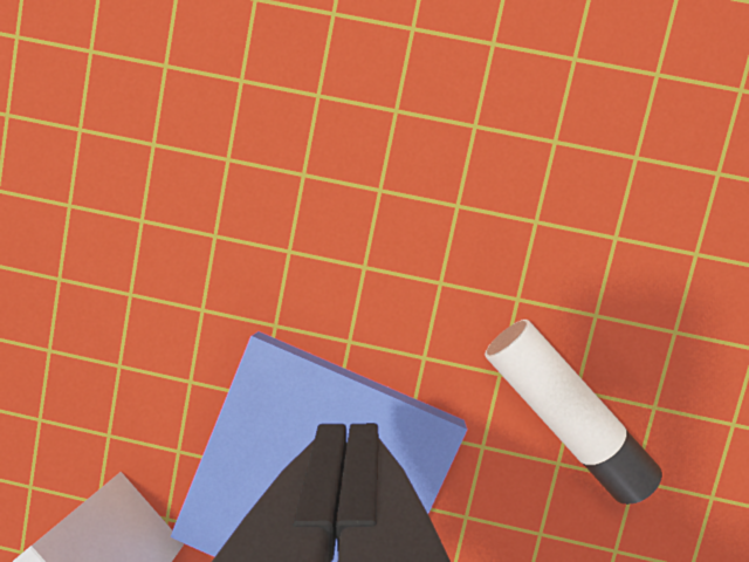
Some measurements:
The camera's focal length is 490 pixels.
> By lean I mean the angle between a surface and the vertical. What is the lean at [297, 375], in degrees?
~90 degrees
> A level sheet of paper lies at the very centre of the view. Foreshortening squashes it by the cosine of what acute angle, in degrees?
~6 degrees
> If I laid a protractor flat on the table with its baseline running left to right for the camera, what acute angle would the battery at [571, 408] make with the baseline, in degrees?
~48 degrees
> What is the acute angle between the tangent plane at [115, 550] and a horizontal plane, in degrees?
~90 degrees
